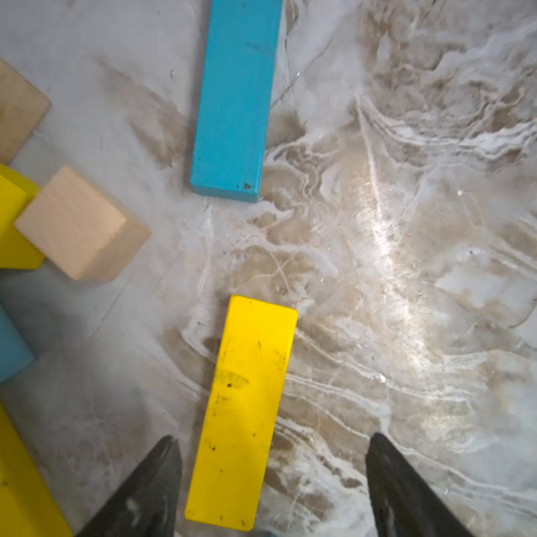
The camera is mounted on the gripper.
Question: Would the flat yellow bar at [250, 395] remain out ahead of the end effector after it moves 2.6 in forward? Answer in JSON.
Answer: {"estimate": false}

Question: In image terms, is the flat yellow bar at [250, 395] left of the end effector? Answer in JSON.
Answer: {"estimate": true}

